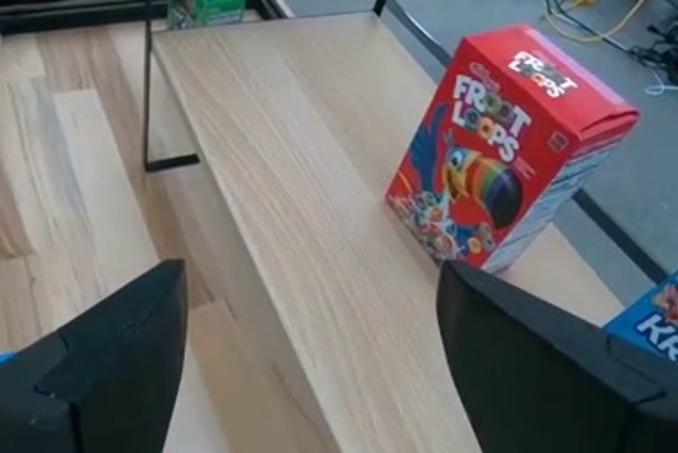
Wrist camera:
Does a leftward nudge carry the red box seen at x=526, y=123 toward the centre or away from the centre of the image? Answer: Toward the centre.
Moving sideways at a steady speed, the green box seen at x=206, y=9 would exit the picture slowest by heading which way, left or right? Answer: Right.
